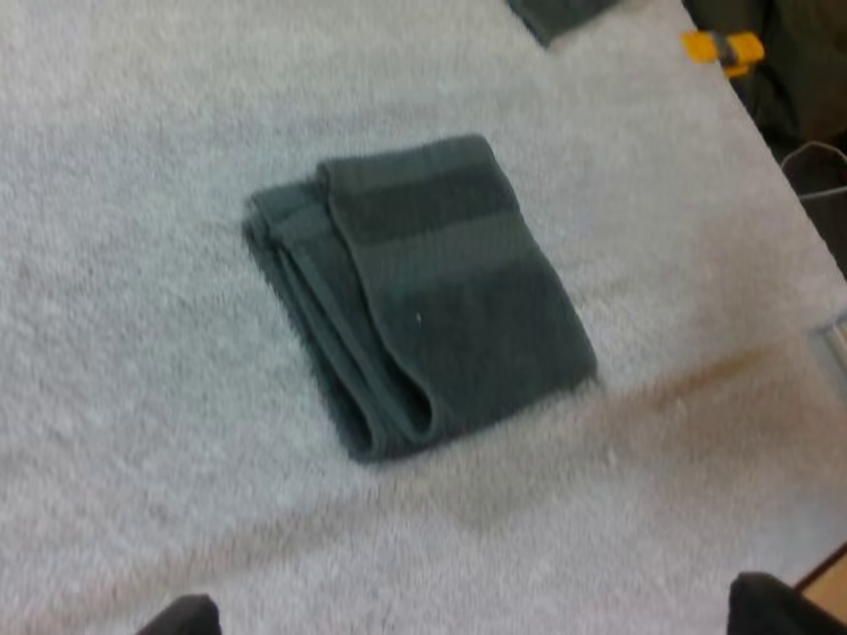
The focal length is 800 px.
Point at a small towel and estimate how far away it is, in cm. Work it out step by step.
Position in the image: (433, 314)
Edges: (354, 158), (482, 426)
Span in pixels = sqrt((482 - 354)^2 + (426 - 158)^2) = 297 px
Actual span: about 14.7 cm
Depth = focal length * actual span / span in pixels = 800 * 14.7 / 297 = 39.6 cm
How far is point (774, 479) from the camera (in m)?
0.473
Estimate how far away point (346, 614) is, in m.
0.317
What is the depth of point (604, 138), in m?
0.521
